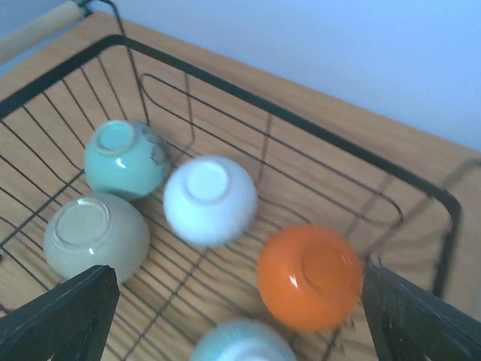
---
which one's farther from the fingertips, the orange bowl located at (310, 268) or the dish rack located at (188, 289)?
The dish rack.
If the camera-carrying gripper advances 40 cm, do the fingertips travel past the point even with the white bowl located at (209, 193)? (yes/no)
Yes.
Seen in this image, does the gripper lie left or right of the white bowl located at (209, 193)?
Right.
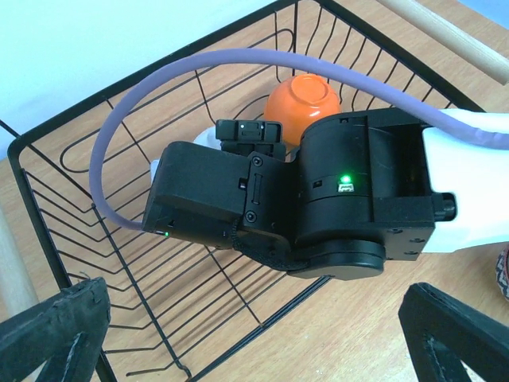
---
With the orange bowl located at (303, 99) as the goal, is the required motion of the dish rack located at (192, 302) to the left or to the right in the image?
Right.
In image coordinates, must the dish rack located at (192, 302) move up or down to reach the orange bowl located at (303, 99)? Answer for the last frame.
Up.
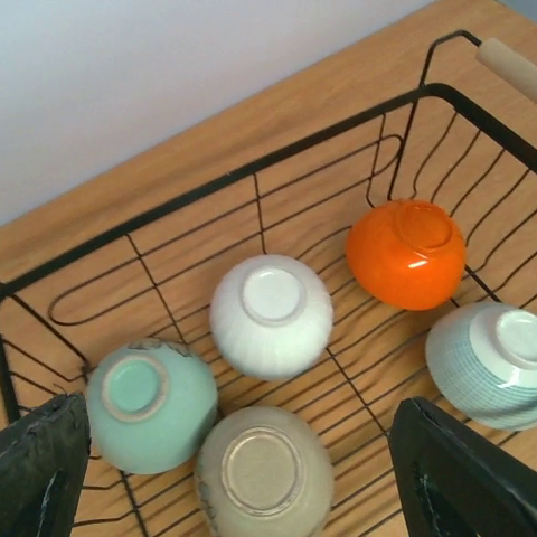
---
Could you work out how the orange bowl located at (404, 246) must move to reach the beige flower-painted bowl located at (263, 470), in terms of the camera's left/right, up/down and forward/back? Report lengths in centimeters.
Left by 13.2 cm, then down by 16.3 cm, then back by 8.2 cm.
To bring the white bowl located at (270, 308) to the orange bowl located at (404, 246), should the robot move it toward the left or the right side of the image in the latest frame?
Right.
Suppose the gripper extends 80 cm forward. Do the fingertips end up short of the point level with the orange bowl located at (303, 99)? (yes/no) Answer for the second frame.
No.
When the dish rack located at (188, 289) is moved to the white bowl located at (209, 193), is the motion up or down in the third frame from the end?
Up.
